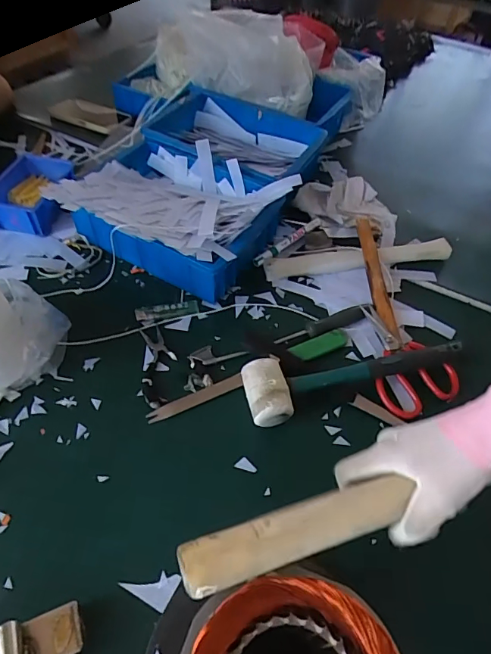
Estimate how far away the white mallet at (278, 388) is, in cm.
54.4
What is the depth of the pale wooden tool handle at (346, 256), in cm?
69.3
